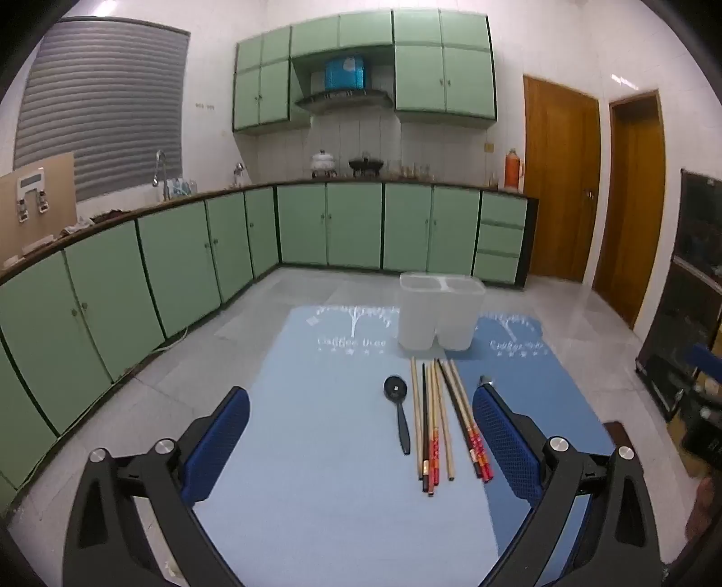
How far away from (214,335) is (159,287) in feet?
1.427

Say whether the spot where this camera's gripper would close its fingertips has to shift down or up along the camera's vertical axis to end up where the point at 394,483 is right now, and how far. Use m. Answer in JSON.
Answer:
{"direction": "down", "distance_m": 0.164}

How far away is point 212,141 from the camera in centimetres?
186.8

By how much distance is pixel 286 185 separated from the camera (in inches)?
82.88

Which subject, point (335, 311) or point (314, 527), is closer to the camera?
point (314, 527)

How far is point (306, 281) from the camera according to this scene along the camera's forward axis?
2141mm

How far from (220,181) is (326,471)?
2.595 m

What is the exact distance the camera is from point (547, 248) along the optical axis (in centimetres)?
224.5

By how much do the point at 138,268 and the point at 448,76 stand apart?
2381mm

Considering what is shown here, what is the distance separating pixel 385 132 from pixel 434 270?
1.369m

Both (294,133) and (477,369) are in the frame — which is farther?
(294,133)

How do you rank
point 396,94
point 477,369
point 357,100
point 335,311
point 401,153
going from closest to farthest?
point 477,369, point 335,311, point 396,94, point 357,100, point 401,153

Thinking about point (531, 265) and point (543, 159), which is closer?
point (543, 159)

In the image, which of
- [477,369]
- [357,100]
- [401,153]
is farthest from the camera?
[401,153]

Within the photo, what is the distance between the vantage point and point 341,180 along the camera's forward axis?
6.531 ft

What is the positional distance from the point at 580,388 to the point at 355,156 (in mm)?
2545

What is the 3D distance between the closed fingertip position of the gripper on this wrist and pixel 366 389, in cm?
29.4

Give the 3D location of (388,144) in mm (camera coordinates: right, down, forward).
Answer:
(249, -1499, 2233)

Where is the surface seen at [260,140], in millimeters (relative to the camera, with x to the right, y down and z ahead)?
(-1091, -1805, 2463)

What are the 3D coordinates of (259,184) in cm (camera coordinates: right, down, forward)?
(-81.8, -98.1, 196.0)

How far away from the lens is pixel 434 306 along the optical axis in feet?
1.495

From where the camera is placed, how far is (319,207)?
2129 mm

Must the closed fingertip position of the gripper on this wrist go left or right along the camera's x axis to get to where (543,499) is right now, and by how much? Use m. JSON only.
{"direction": "right", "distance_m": 0.044}

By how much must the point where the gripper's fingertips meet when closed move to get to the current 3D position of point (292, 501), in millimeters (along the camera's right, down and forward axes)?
(-75, 177, 111)

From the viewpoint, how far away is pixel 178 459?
0.193 ft

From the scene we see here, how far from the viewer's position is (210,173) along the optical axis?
77.19 inches

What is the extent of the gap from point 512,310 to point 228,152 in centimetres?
277.7
